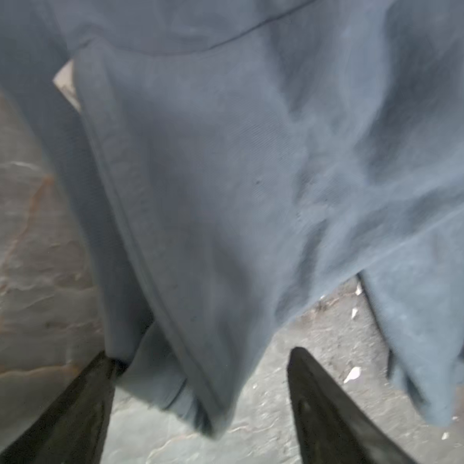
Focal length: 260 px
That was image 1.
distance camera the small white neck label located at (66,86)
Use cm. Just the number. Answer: 7.7
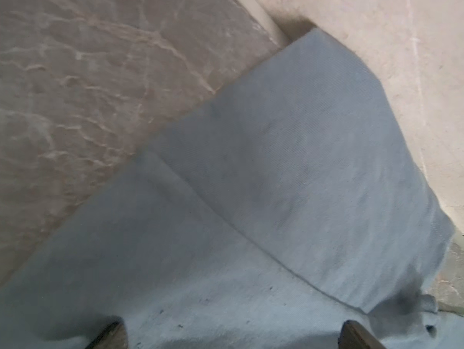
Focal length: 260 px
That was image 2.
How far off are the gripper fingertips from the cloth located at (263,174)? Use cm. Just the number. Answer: 6.8
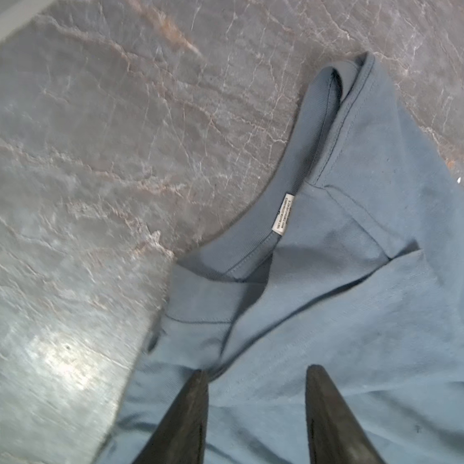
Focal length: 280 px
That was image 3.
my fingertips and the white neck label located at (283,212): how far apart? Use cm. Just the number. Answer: 12.1
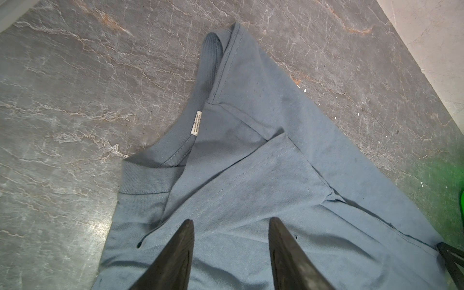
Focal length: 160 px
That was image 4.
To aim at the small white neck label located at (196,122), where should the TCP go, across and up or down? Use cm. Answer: left: 3.9, up: 1.8
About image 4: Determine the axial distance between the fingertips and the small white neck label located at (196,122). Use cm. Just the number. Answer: 11.6
